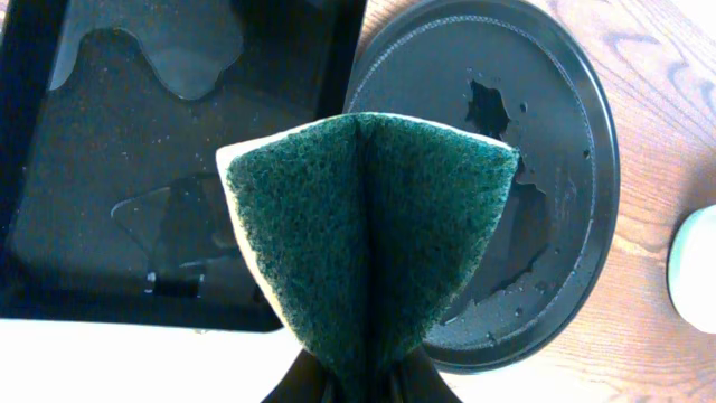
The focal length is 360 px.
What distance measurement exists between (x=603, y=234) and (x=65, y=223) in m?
0.52

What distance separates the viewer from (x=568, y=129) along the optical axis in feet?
1.37

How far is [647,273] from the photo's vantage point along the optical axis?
50.1cm

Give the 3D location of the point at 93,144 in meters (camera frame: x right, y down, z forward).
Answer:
(-0.173, -0.037, 0.233)

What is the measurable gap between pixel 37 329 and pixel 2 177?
0.10 meters

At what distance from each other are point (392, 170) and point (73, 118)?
0.24 meters

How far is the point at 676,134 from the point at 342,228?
641mm

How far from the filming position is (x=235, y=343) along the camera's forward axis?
27.5 cm

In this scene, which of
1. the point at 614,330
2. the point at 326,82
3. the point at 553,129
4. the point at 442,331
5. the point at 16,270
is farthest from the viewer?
the point at 614,330

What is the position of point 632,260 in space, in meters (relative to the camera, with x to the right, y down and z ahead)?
(0.367, 0.079, 0.486)

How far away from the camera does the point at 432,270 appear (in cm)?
7.5

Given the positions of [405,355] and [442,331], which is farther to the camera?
[442,331]

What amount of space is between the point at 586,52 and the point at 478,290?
314mm

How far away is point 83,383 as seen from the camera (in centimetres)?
23.6

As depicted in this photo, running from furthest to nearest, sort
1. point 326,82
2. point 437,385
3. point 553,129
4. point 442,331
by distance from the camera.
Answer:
point 553,129, point 442,331, point 326,82, point 437,385

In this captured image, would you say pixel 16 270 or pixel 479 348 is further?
pixel 479 348

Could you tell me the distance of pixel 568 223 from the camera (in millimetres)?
425

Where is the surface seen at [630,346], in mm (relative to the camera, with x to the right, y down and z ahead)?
(369, 198, 491)

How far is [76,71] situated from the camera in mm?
228

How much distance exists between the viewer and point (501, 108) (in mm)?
375

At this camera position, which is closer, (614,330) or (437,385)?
(437,385)

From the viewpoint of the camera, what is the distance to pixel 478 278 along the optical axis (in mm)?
372

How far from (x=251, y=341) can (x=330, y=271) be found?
0.24 m
